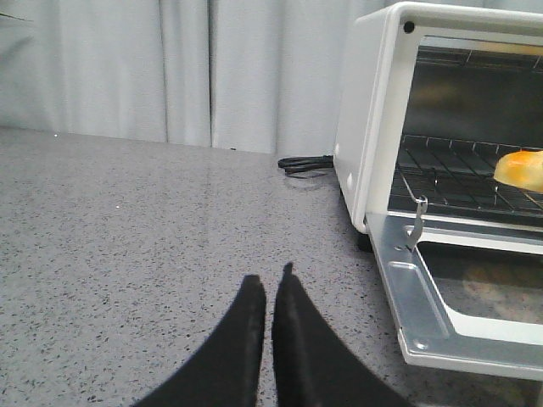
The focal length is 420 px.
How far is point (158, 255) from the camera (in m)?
0.335
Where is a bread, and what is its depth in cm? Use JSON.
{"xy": [523, 167], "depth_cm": 31.7}
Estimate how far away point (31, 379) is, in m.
0.210
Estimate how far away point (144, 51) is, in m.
0.624
